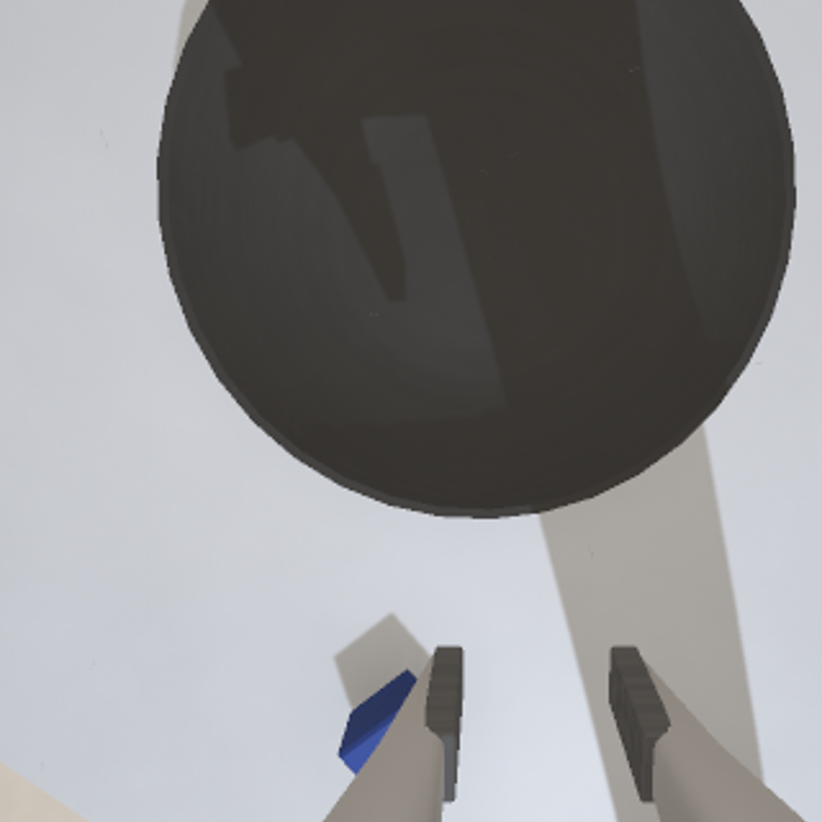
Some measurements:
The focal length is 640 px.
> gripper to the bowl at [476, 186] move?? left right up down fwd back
Reaching the bowl means the fingers travel 14 millimeters left, 120 millimeters up and 94 millimeters forward.
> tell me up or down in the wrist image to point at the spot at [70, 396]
For the jaws to point directly at the spot at [70, 396], the camera frame direction is up.
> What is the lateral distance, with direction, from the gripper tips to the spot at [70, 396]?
I need to move sideways to line up with the spot at [70, 396], and the move is 156 millimeters left.
